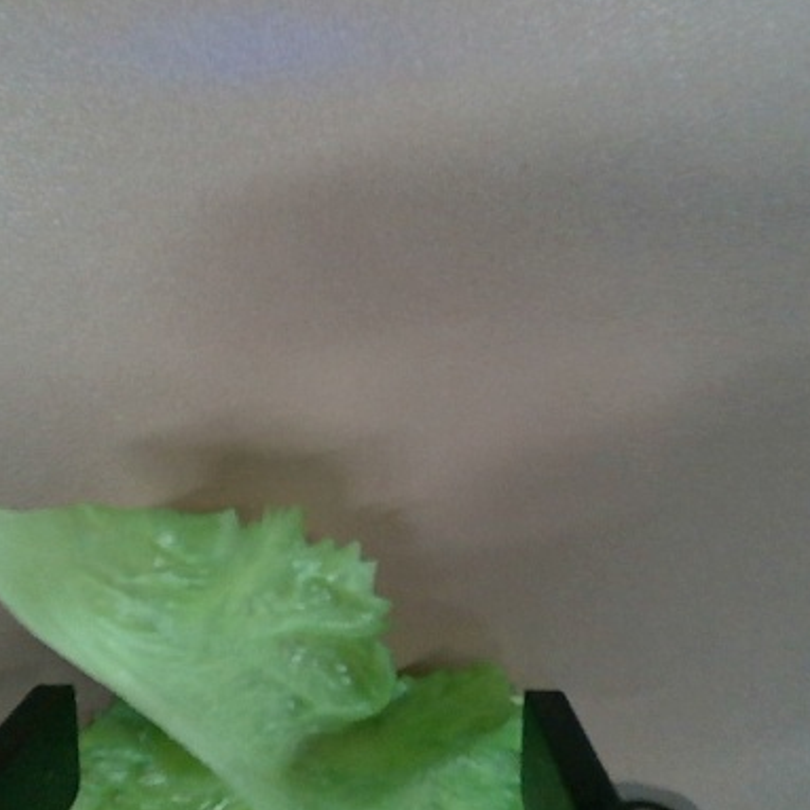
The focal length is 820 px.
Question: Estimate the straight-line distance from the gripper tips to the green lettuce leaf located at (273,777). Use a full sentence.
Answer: The distance separating the green lettuce leaf located at (273,777) from the fingertips is 1.0 in.

